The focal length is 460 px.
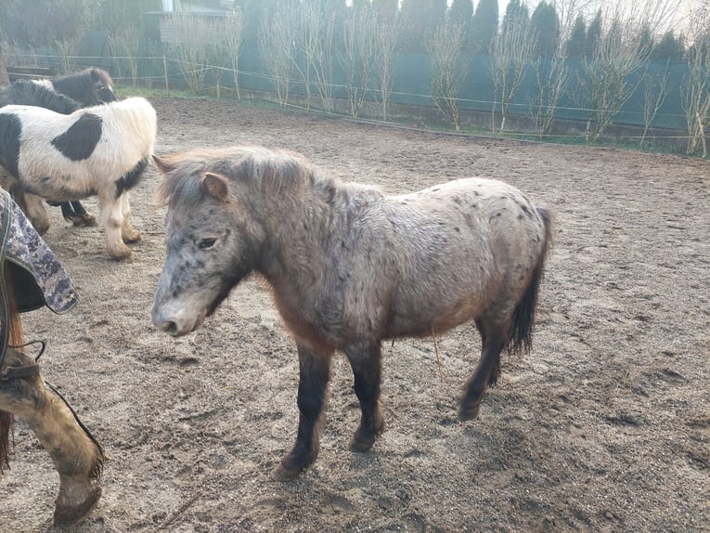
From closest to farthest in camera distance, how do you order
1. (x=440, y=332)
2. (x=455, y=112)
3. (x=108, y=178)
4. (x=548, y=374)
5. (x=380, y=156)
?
(x=440, y=332) < (x=548, y=374) < (x=108, y=178) < (x=380, y=156) < (x=455, y=112)

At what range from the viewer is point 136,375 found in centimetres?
315

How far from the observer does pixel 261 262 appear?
208cm

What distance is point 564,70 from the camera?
12.2 m

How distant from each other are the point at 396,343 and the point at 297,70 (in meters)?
14.6

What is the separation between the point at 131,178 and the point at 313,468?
3.63m

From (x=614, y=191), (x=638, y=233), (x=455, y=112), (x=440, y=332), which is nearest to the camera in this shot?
(x=440, y=332)

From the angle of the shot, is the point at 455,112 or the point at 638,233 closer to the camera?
the point at 638,233

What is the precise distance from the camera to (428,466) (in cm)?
251

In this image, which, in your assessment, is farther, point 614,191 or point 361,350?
point 614,191

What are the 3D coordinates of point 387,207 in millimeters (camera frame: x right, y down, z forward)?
(166, -301, 2367)

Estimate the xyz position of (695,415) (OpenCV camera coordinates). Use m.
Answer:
(2.12, 0.93, 2.88)

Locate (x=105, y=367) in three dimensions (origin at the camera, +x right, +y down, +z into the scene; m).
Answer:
(-1.74, 0.70, 3.22)

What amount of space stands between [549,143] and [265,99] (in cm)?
1000

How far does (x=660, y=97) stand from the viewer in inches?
450

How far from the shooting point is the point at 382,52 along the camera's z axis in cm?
1420

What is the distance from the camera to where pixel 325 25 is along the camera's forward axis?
15.9 meters

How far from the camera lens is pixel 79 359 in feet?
10.8

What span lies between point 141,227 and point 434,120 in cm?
1067

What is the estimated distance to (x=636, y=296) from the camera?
14.1 ft

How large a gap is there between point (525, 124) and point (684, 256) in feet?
29.0

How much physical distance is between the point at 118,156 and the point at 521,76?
11328mm

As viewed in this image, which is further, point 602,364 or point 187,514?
point 602,364
